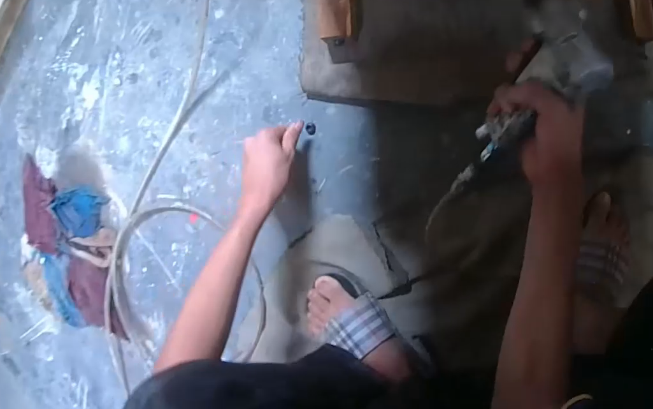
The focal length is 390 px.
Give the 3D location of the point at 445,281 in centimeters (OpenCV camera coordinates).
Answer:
(17.3, 11.3, 54.3)

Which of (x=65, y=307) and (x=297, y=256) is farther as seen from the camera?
(x=65, y=307)

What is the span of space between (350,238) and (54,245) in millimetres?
681

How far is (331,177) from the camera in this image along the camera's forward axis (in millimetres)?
576

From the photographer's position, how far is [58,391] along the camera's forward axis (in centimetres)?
89.0

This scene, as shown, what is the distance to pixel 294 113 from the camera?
0.572 meters

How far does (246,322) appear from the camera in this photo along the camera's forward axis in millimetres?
656

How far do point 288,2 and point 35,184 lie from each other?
0.721 meters

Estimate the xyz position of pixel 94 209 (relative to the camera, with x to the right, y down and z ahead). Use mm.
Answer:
(-471, 18, 696)

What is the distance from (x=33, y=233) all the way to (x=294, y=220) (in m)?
0.698

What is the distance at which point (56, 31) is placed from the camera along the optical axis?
0.664 meters

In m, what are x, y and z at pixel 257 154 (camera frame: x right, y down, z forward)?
(-0.087, -0.063, 0.488)

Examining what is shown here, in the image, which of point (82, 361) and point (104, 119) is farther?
point (82, 361)

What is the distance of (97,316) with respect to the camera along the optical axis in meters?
0.755

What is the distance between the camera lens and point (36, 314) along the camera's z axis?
0.843 m

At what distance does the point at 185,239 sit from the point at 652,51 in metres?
0.851

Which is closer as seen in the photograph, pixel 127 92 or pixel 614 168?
pixel 614 168

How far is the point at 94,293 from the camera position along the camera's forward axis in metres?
0.742

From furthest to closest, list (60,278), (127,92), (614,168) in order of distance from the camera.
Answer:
(60,278), (127,92), (614,168)

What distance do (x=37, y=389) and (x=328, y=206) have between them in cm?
123.7

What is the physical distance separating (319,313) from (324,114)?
0.969 feet

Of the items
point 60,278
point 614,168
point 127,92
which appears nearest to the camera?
point 614,168

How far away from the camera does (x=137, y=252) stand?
694 mm
